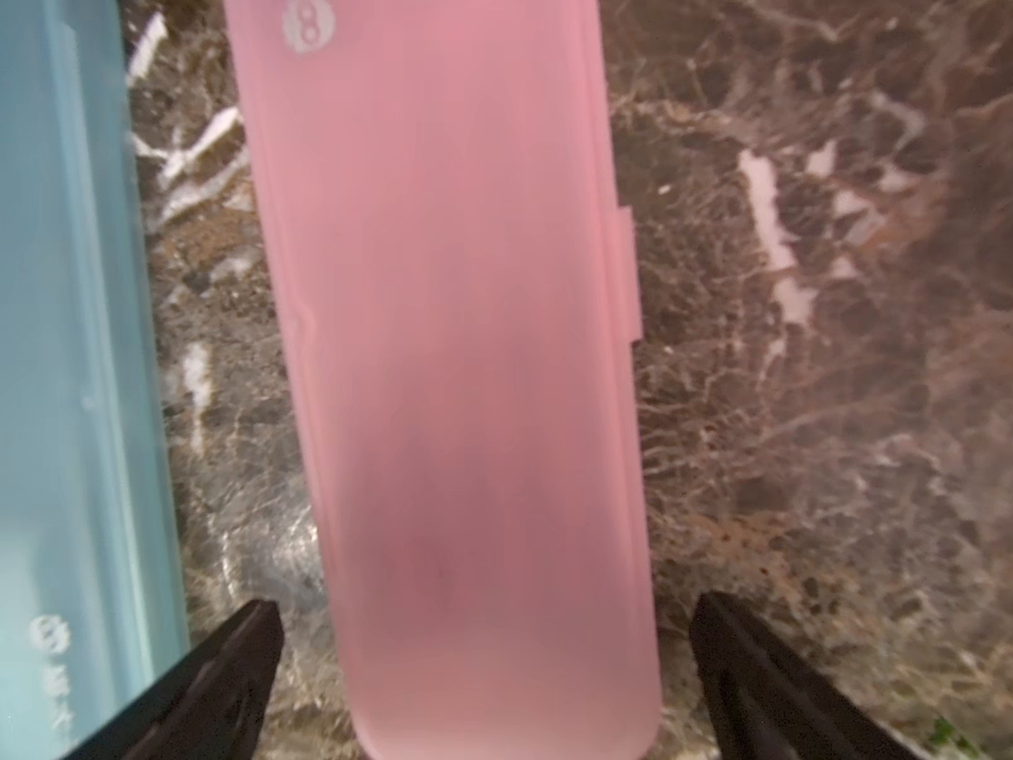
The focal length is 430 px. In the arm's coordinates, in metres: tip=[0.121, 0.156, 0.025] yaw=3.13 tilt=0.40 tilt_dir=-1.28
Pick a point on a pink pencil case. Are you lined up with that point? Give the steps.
Pink pencil case: at (402, 75)
Where the gripper would land: (489, 582)
Offset right in the image ≈ -0.018 m
Offset up in the image ≈ 0.111 m
Image right, in the arm's axes = (cos(yaw), sin(yaw)) = (cos(3.13), sin(3.13)) = (-1.000, 0.012)
Image up, in the arm's axes = (-sin(yaw), cos(yaw)) = (-0.012, -1.000)
Move = offset right × image right + offset up × image up = -0.018 × (-1.000, 0.012) + 0.111 × (-0.012, -1.000) = (0.017, -0.111) m
New position = tip + move = (0.121, 0.156) + (0.017, -0.111) = (0.138, 0.045) m
Distance to move = √(0.017² + (-0.111)²) = 0.112 m
Lined up (within 0.02 m)? 0.112 ≥ 0.02, so no
